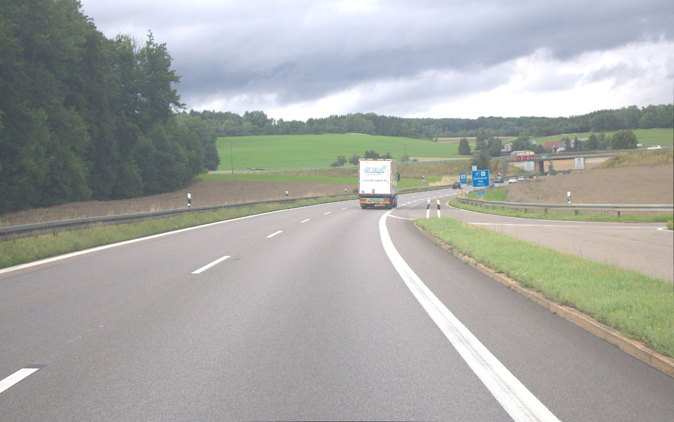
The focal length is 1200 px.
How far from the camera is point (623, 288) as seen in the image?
1560cm

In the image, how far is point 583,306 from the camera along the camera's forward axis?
47.5ft

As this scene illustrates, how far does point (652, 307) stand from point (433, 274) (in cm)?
932

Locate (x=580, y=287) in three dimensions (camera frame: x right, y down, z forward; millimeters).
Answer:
(3184, 1044, 15602)

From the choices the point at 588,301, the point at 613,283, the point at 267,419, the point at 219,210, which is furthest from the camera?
the point at 219,210

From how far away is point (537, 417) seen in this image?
8279 millimetres

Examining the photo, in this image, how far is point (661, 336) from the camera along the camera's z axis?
11.0m

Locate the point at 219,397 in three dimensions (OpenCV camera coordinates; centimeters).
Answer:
(-86, 140, 893)

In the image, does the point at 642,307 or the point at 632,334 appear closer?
the point at 632,334

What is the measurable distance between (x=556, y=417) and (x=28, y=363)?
16.1ft

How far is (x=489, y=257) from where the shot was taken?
2399cm

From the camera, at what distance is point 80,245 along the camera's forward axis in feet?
99.0

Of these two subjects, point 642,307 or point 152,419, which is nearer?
point 152,419

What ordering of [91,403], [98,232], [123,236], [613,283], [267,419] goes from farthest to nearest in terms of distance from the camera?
1. [123,236]
2. [98,232]
3. [613,283]
4. [91,403]
5. [267,419]

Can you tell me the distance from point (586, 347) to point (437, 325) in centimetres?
243

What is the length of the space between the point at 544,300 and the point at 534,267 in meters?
3.76

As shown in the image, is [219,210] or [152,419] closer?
[152,419]

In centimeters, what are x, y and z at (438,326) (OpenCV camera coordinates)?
(119, 136, 1376)

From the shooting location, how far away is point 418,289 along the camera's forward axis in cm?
1875

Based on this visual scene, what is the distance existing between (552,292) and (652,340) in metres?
5.38

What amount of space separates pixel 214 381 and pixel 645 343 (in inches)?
164

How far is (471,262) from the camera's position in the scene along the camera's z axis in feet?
84.7

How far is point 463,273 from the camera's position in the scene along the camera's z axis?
22391 mm
